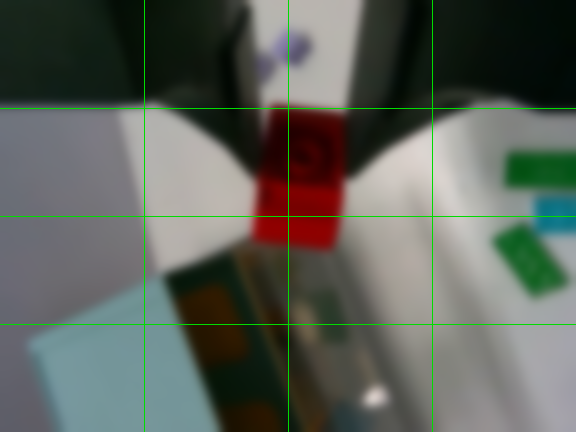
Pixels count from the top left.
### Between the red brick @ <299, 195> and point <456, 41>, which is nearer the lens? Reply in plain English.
Out of point <456, 41> and the red brick @ <299, 195>, closest to the camera is point <456, 41>.

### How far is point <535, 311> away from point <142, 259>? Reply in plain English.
The estimated distance from point <142, 259> to point <535, 311> is 54.1 centimetres.

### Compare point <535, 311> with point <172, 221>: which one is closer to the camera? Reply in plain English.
Weighing point <535, 311> against point <172, 221> for camera distance, the nearer is point <535, 311>.

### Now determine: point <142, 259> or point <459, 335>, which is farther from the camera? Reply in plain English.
From the camera's viewpoint, the farther of point <142, 259> and point <459, 335> is point <142, 259>.

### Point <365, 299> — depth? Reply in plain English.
The distance between the lens and point <365, 299> is 41.3 centimetres.

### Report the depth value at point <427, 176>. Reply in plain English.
Along the camera's viewing axis, point <427, 176> is 36.3 centimetres out.

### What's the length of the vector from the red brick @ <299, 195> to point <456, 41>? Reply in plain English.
The vector from the red brick @ <299, 195> to point <456, 41> has a length of 7.9 centimetres.

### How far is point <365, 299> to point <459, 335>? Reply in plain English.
Measured in 3D, the distance from point <365, 299> to point <459, 335> is 10.3 centimetres.

